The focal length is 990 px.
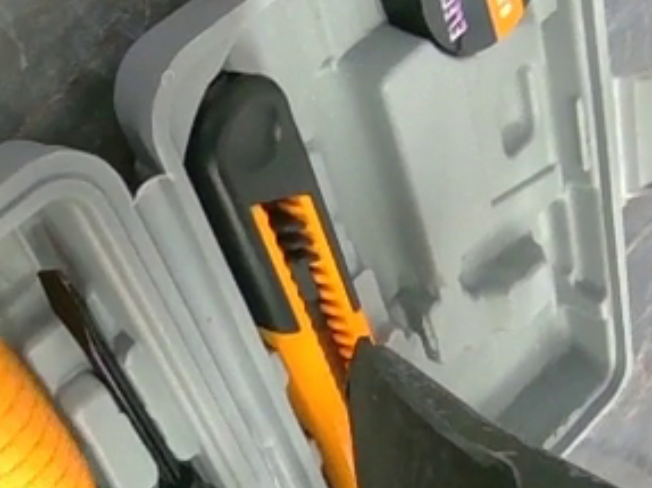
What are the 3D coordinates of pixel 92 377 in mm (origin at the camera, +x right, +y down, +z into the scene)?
(-46, 26, 188)

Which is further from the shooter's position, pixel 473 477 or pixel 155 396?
pixel 155 396

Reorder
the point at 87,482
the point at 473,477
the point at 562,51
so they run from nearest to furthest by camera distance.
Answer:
1. the point at 473,477
2. the point at 87,482
3. the point at 562,51

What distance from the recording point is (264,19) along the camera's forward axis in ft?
0.653

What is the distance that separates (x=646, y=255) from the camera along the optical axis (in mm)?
369

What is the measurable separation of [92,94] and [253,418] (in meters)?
0.079

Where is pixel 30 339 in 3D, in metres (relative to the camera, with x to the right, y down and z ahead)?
(-0.056, 0.018, 0.179)

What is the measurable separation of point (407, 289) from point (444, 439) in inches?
6.02

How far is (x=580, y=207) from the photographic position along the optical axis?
0.294 m

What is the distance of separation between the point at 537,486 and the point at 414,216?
0.480 feet

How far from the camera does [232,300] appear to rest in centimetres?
19.5

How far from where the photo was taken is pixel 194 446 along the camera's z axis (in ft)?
0.692

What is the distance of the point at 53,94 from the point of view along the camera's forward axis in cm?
17.8

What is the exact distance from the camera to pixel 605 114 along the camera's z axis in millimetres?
267

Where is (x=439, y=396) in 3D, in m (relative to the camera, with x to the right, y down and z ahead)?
(0.013, 0.019, 0.126)

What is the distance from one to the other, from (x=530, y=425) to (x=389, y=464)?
0.209m

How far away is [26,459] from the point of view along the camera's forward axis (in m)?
0.169

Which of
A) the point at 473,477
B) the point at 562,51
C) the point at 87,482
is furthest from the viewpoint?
the point at 562,51

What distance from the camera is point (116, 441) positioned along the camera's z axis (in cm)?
19.5

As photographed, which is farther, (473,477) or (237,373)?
(237,373)

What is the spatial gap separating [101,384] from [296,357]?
1.87 inches

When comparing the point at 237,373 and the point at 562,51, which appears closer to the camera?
the point at 237,373

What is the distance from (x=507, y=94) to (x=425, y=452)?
167mm
